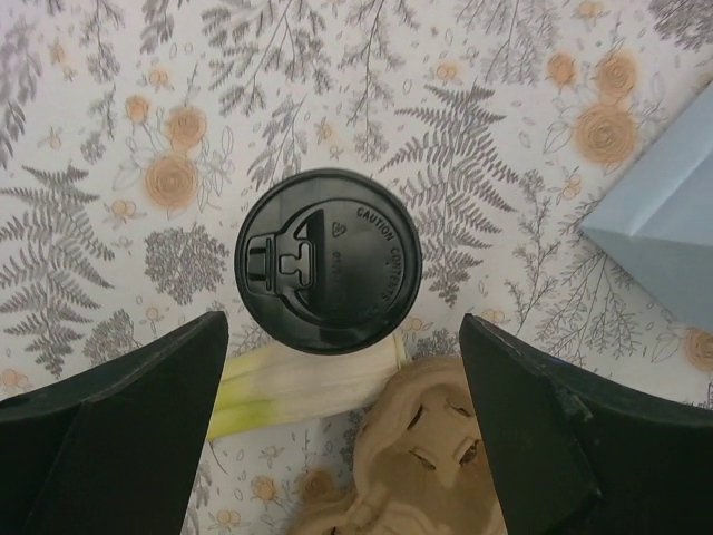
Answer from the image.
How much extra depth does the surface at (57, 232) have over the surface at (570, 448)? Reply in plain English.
I'd say 0.244m.
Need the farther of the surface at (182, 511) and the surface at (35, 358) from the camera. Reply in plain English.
That would be the surface at (35, 358).
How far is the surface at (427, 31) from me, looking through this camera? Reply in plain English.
0.307m, roughly.
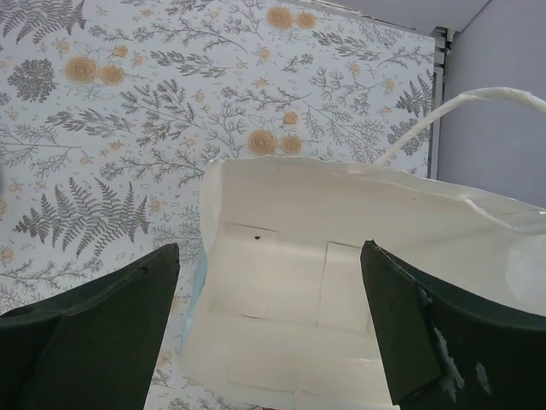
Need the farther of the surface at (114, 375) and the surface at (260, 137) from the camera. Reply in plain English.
That would be the surface at (260, 137).
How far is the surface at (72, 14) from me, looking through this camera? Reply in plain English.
0.459m, roughly.
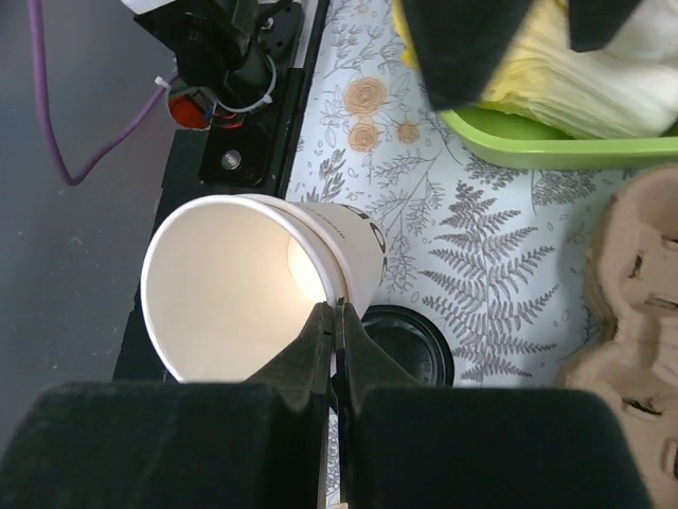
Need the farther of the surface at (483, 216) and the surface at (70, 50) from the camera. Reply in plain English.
That would be the surface at (70, 50).
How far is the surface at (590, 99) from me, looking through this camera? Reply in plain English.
0.262m, roughly.
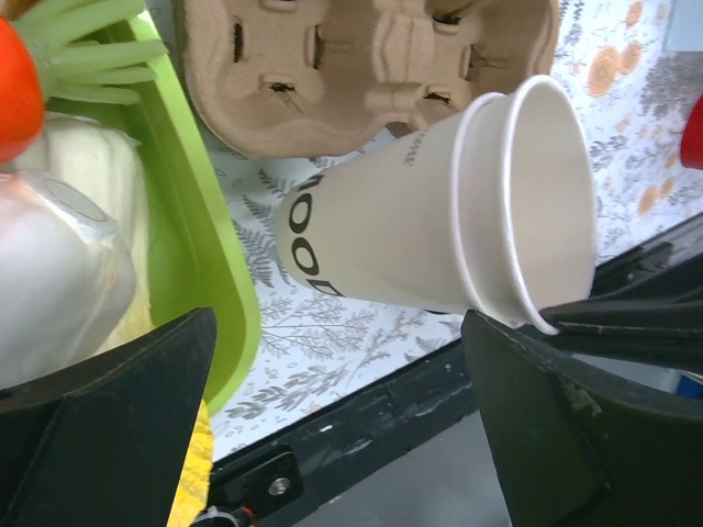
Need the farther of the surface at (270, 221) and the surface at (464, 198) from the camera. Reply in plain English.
That would be the surface at (270, 221).
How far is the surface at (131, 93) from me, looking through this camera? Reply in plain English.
0.161m, roughly.
